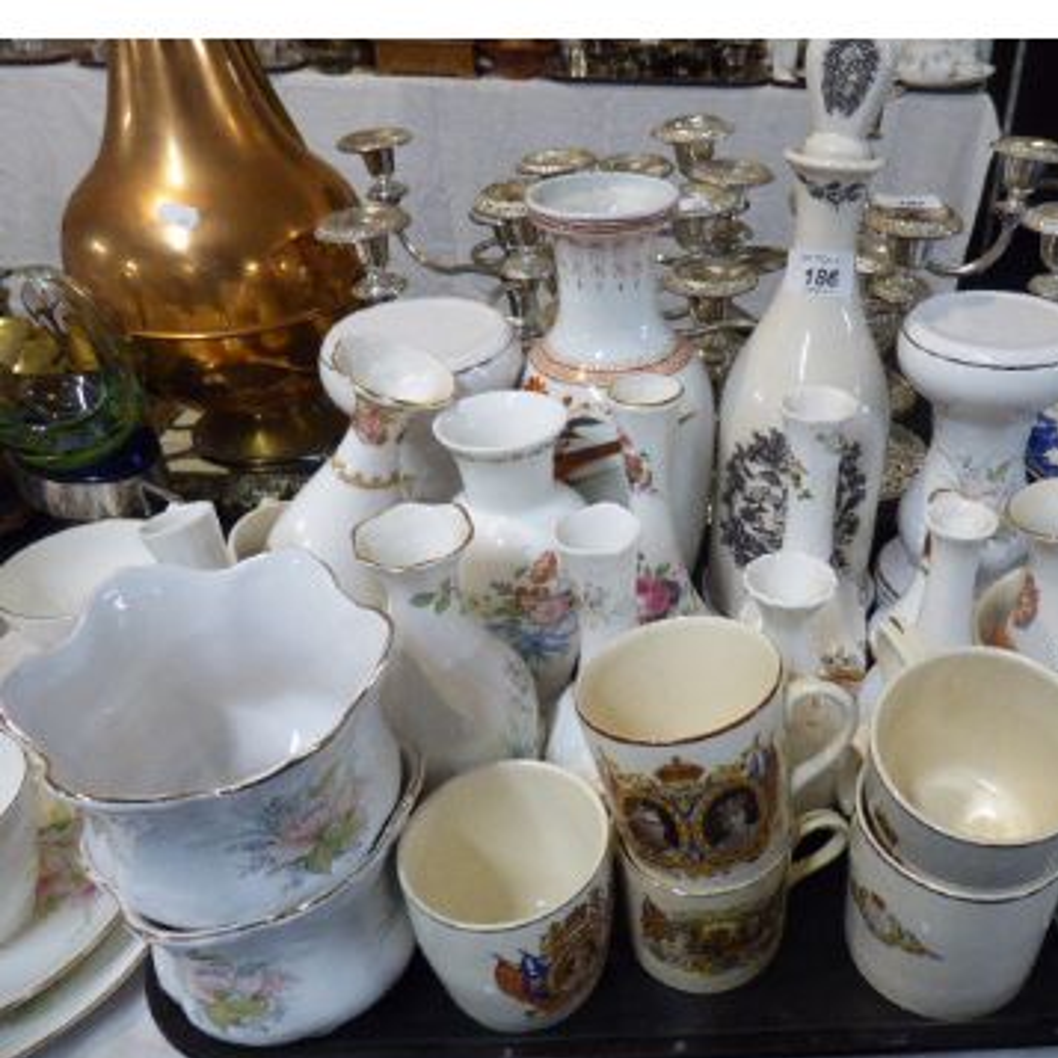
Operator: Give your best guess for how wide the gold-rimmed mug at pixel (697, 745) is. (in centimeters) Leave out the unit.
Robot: 9.6
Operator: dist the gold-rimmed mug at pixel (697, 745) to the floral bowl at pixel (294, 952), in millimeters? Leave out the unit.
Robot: 174
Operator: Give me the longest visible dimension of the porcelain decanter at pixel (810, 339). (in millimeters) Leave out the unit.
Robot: 266
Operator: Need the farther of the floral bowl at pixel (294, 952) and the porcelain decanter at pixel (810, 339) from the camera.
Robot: porcelain decanter
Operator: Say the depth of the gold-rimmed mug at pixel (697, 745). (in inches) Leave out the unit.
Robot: 20.4
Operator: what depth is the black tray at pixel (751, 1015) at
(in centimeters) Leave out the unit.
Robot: 59.1
